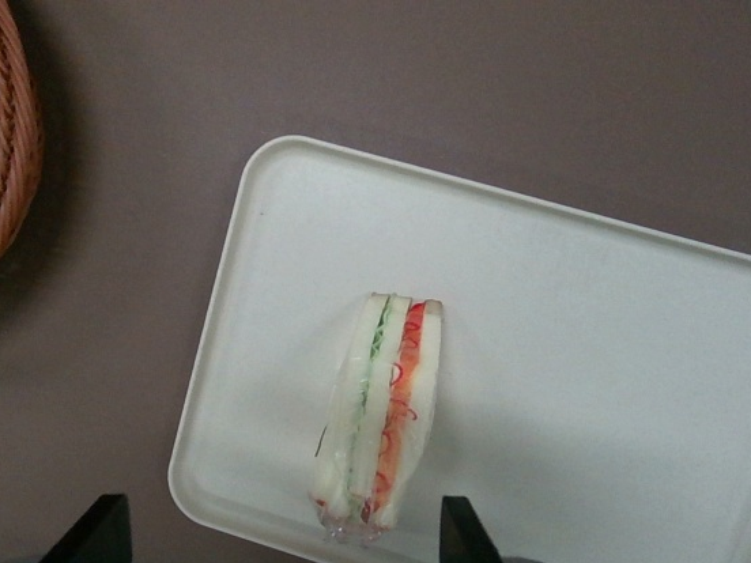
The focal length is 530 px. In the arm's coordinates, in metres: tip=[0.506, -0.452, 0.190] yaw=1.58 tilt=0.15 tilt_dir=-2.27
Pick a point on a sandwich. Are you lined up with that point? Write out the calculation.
Sandwich: pixel (384, 412)
Going straight down, the gripper lands at: (334, 408)
Error right in the picture ≈ 0.028 m
Error up in the picture ≈ 0.001 m
Picture right, in the arm's axes = (cos(yaw), sin(yaw)) = (cos(1.58), sin(1.58)) = (-0.009, 1.000)
Picture up, in the arm's axes = (-sin(yaw), cos(yaw)) = (-1.000, -0.009)
Move = error right × picture right + error up × picture up = 0.028 × (-0.009, 1.000) + 0.001 × (-1.000, -0.009) = (-0.001, 0.028) m
Target = tip + move = (0.506, -0.452) + (-0.001, 0.028) = (0.505, -0.424) m
Length of the move = √((-0.001)² + 0.028²) = 0.028 m
Lined up (within 0.02 m)? 0.028 ≥ 0.02, so no
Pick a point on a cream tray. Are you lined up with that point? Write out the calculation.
Cream tray: pixel (572, 340)
Going straight down, the gripper lands at: (334, 408)
Error right in the picture ≈ 0.145 m
Error up in the picture ≈ 0.035 m
Picture right, in the arm's axes = (cos(yaw), sin(yaw)) = (cos(1.58), sin(1.58)) = (-0.009, 1.000)
Picture up, in the arm's axes = (-sin(yaw), cos(yaw)) = (-1.000, -0.009)
Move = error right × picture right + error up × picture up = 0.145 × (-0.009, 1.000) + 0.035 × (-1.000, -0.009) = (-0.036, 0.145) m
Target = tip + move = (0.506, -0.452) + (-0.036, 0.145) = (0.470, -0.307) m
Length of the move = √((-0.036)² + 0.145²) = 0.149 m
Lined up (within 0.02 m)? 0.149 ≥ 0.02, so no
